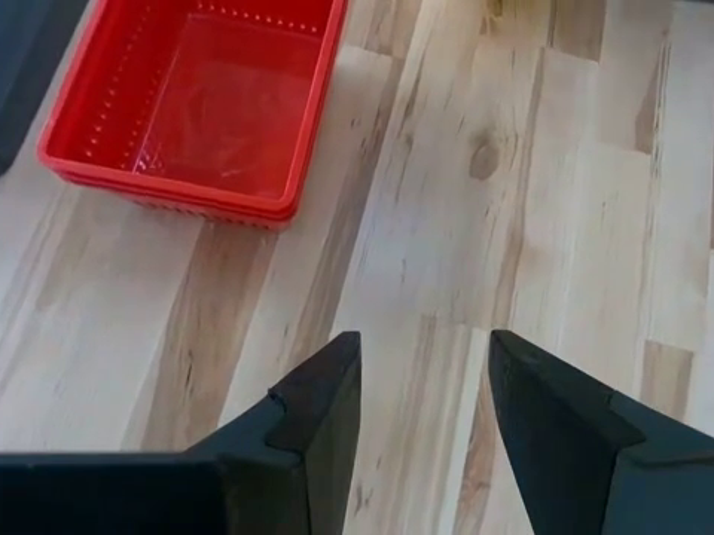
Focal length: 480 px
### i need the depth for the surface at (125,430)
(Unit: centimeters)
25.6 cm

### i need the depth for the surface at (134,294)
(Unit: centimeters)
27.5 cm

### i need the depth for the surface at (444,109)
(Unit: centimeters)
31.6 cm

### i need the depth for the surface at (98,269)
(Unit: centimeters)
27.8 cm

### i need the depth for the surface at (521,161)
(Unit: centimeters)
30.8 cm

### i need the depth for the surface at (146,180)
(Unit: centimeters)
22.1 cm

